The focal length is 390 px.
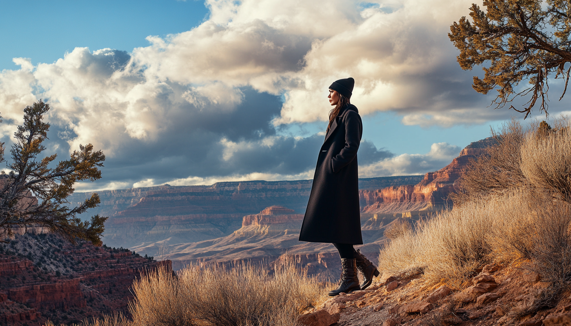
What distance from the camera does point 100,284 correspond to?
34938 mm

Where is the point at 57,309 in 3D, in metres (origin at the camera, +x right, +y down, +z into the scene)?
(-17.06, 10.96, 29.38)

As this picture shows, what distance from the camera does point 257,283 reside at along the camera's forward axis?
498cm

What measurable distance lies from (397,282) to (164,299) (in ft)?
9.55

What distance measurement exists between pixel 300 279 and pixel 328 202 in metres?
2.18

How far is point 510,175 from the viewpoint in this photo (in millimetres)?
11625

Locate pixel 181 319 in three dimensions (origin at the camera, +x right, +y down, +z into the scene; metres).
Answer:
(-1.27, 1.92, 4.80)

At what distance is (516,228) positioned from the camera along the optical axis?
3805 mm

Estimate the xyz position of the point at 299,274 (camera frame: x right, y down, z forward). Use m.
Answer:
(0.20, 1.67, 5.87)

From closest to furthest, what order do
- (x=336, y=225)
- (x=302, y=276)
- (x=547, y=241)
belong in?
(x=547, y=241)
(x=336, y=225)
(x=302, y=276)

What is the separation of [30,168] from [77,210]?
89.9 inches

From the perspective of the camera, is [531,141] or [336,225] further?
[531,141]

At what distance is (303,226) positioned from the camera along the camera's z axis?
4.02 m

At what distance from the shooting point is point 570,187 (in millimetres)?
5926

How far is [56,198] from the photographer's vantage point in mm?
14711

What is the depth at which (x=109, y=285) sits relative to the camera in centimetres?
3516

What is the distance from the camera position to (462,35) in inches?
388

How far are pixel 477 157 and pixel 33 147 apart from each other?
19181 mm

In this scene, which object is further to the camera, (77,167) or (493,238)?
(77,167)

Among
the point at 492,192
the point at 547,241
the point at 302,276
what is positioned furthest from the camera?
the point at 492,192

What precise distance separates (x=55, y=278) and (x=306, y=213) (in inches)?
1359

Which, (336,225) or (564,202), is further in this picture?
(564,202)

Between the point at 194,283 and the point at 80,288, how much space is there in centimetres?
3126
